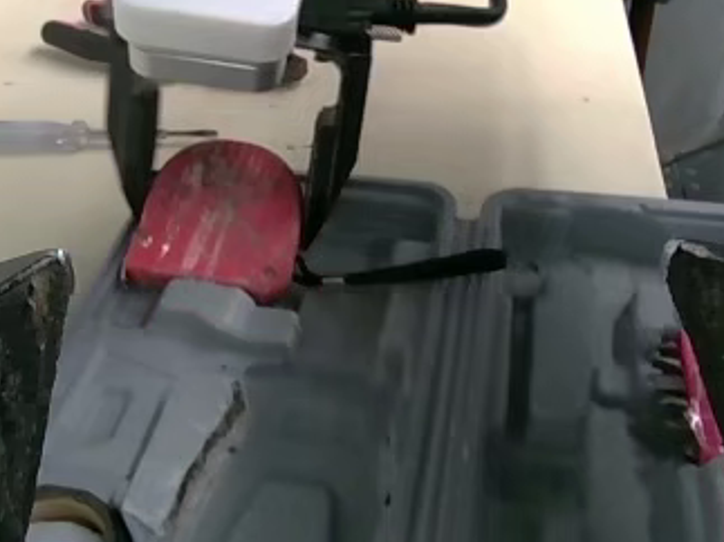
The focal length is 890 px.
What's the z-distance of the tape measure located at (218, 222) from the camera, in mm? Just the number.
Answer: 314
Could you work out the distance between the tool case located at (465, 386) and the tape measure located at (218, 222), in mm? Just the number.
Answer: 107
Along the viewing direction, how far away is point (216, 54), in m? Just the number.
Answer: 0.217
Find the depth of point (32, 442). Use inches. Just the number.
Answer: 3.5
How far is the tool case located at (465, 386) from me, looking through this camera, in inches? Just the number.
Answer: 10.6
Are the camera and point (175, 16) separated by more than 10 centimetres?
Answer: yes
